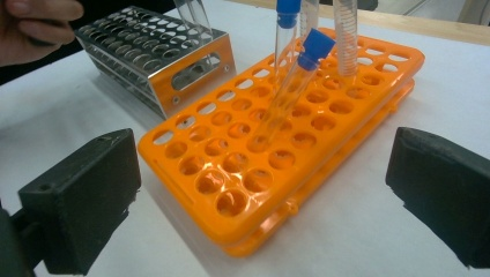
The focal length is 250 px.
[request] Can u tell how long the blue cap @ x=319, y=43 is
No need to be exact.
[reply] 2 cm.
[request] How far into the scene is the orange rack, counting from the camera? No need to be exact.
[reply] 16 cm.
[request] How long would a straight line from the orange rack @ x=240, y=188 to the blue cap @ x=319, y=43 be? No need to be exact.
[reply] 10 cm.
